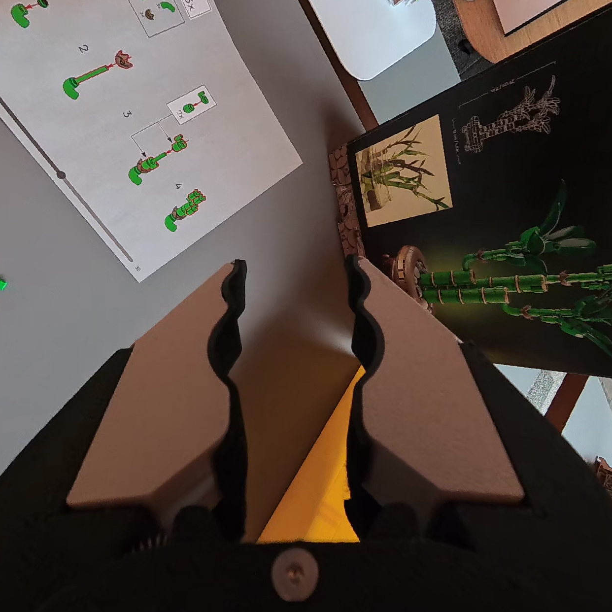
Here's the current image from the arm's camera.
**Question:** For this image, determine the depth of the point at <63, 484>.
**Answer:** about 65 millimetres

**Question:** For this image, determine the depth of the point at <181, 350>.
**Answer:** about 93 millimetres

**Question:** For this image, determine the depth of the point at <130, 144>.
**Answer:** about 272 millimetres

